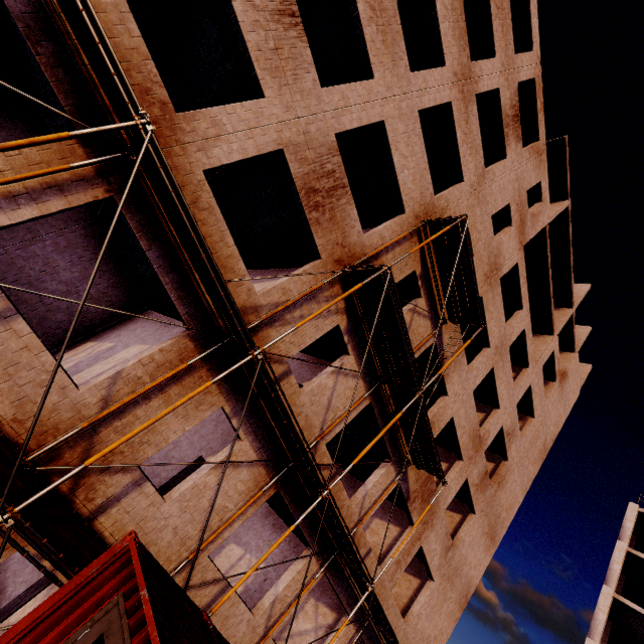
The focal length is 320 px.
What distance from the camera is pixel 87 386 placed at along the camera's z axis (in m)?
6.00

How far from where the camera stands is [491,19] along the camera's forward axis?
1301 centimetres

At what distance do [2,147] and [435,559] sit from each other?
1923cm

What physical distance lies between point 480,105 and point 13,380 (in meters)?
19.4

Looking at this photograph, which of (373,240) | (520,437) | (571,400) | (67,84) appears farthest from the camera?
(571,400)

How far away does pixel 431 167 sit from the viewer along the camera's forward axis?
46.5 ft

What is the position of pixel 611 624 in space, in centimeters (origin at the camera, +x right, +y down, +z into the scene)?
(2219, 2320, 2470)

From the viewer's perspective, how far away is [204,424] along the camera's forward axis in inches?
465

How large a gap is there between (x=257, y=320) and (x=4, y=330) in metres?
4.49

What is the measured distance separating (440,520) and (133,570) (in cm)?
1426

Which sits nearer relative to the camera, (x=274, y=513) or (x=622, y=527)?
(x=274, y=513)

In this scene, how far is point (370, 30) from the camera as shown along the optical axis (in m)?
9.21

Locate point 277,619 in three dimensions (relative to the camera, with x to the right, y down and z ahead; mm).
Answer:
(-1304, 8657, 9375)

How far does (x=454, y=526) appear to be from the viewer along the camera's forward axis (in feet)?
56.5

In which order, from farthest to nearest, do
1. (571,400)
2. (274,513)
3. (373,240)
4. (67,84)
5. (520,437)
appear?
(571,400) > (520,437) > (274,513) > (373,240) > (67,84)

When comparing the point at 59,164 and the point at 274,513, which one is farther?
the point at 274,513

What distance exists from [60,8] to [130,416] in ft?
22.6

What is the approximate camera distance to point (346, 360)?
32.8 ft

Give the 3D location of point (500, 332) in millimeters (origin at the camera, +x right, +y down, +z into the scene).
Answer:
(9144, 541, 16484)

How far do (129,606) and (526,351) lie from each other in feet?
69.0

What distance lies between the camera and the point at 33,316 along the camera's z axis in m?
11.4

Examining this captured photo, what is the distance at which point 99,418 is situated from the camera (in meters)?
5.92

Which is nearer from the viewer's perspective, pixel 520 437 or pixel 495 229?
pixel 495 229
